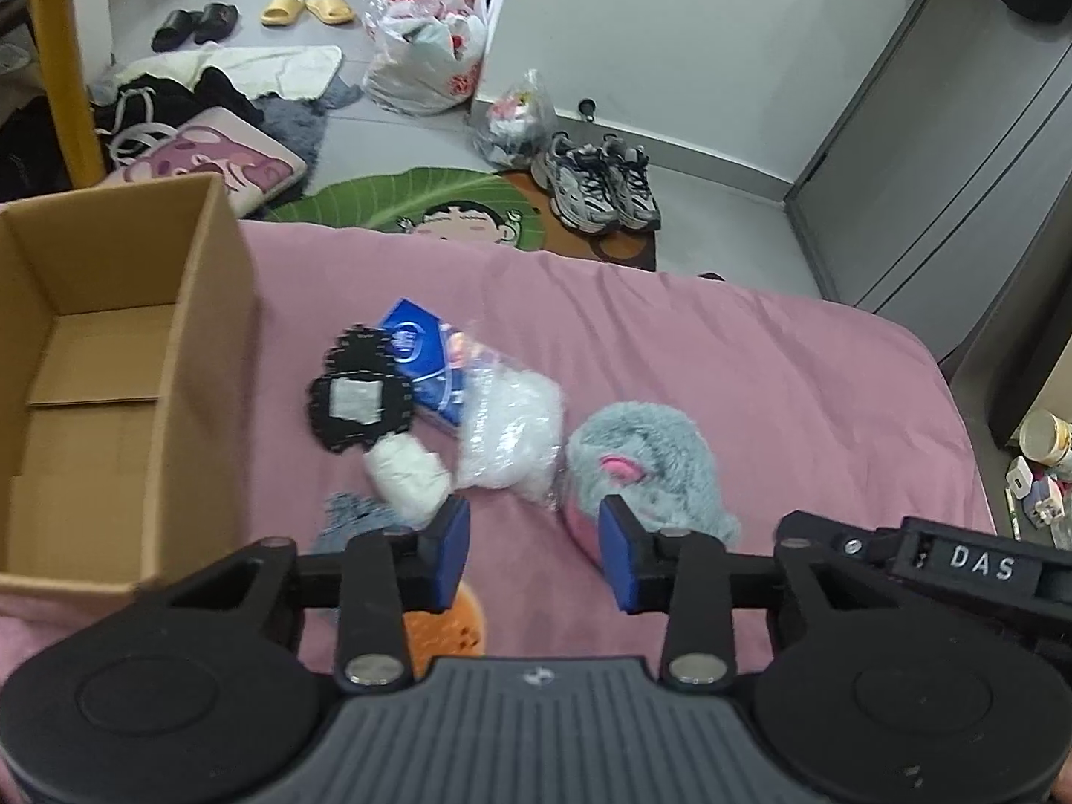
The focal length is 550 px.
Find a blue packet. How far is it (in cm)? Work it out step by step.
Pixel: (429, 351)
Endpoints: (408, 377), (466, 347)
Apparent size = √((466 - 408)² + (377 - 347)²) = 65 px
True size ≈ 3.5 cm
Distance from the camera = focal length · true size / apparent size = 550 · 3.5 / 65 = 29.6 cm
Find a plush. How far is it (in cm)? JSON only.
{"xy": [648, 455], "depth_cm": 24.5}
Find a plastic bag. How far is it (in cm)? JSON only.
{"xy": [520, 123], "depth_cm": 101.9}
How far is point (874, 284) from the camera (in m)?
1.066
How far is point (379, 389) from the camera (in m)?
0.262
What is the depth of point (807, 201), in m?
1.310
